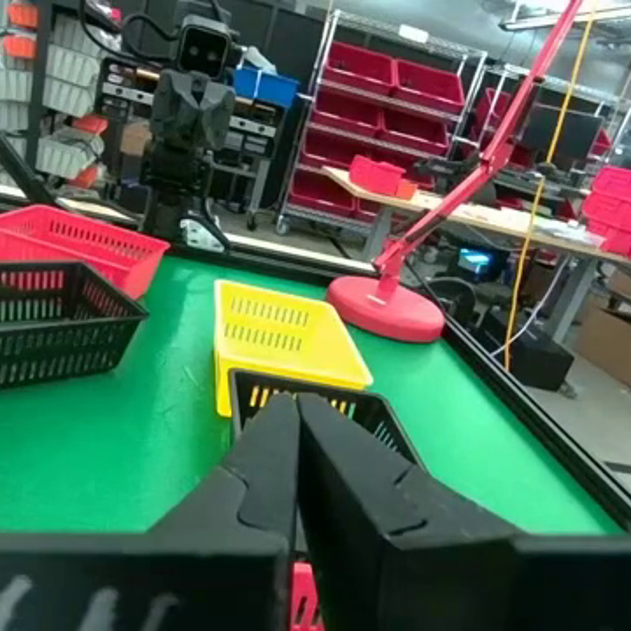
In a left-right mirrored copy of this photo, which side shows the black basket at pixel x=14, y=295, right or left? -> right
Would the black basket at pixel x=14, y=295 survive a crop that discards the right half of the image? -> yes
